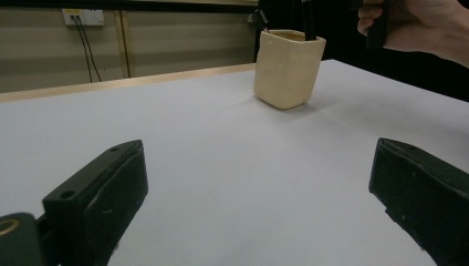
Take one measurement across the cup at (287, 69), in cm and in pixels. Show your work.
True size ~ 9.6 cm
Opposite edges: (256, 61), (315, 77)
Apparent size = sqrt((315 - 256)**2 + (77 - 61)**2) = 61 px
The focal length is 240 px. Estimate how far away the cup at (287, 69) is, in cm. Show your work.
Distance from the camera = focal length * true size / apparent size = 240 * 9.6 / 61 = 37.8 cm
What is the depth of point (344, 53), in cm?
104.3
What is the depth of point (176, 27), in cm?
149.2
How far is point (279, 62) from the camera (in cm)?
35.2
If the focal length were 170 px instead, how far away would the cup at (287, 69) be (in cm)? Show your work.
Distance from the camera = focal length * true size / apparent size = 170 * 9.6 / 61 = 26.8 cm
